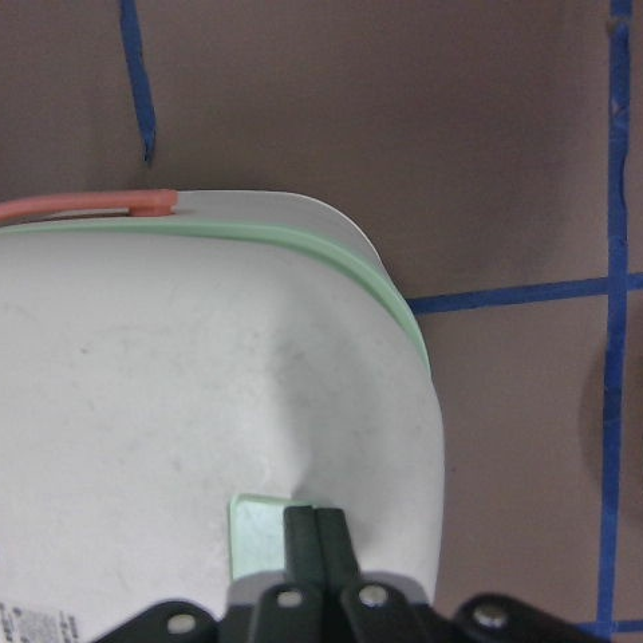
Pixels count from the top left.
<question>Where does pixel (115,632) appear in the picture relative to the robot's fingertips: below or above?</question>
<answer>below</answer>
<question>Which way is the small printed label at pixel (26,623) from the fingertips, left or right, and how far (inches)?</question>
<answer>3.7 in left</answer>
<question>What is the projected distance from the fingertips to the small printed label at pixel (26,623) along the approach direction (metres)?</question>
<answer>0.042 m</answer>
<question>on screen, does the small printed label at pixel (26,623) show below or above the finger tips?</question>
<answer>below</answer>
